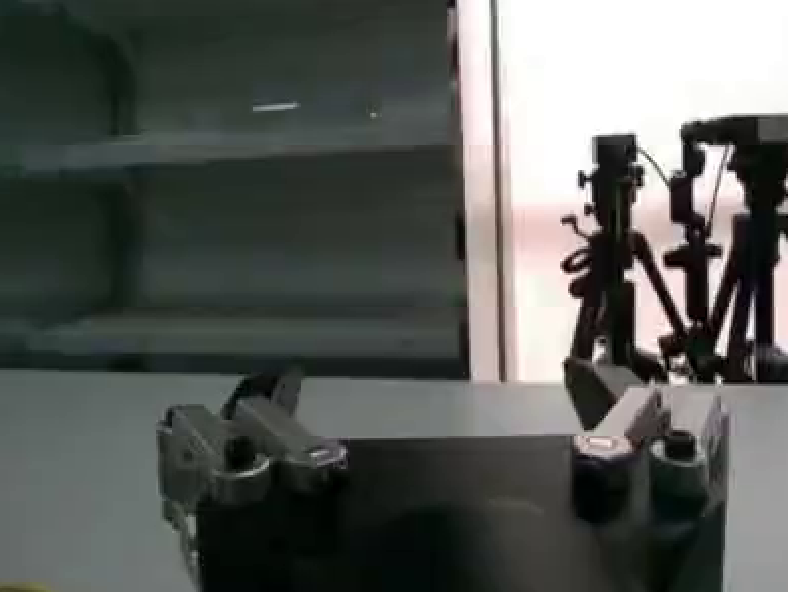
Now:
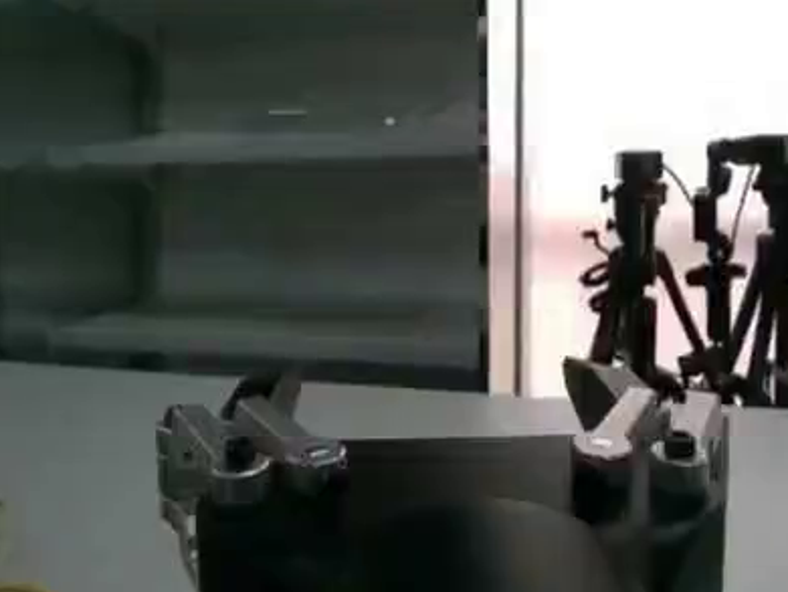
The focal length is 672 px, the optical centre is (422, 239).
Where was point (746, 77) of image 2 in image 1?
[720, 60]
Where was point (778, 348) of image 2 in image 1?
[757, 327]
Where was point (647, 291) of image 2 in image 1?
[627, 275]
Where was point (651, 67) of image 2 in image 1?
[626, 52]
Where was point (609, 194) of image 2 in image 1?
[586, 180]
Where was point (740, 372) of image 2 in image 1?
[721, 352]
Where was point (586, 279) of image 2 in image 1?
[567, 265]
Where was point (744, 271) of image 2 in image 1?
[721, 251]
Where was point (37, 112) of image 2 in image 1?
[10, 116]
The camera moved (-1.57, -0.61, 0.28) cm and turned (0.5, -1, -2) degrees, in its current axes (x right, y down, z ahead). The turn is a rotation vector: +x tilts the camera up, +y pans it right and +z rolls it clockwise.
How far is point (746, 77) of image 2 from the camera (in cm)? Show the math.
In image 1: (720, 60)
Lens distortion: small
Without the rotation = (720, 60) rotated by (-0.5, 1, 2) degrees = (739, 76)
Shift in x = 739 − 746 = -7 px, too small to triangulate
Depth ≈ 151.9 cm
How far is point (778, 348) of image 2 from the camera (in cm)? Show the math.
In image 1: (757, 327)
Lens distortion: small
Without the rotation = (757, 327) rotated by (-0.5, 1, 2) degrees = (769, 346)
Shift in x = 769 − 778 = -9 px, too small to triangulate
Depth ≈ 118.2 cm
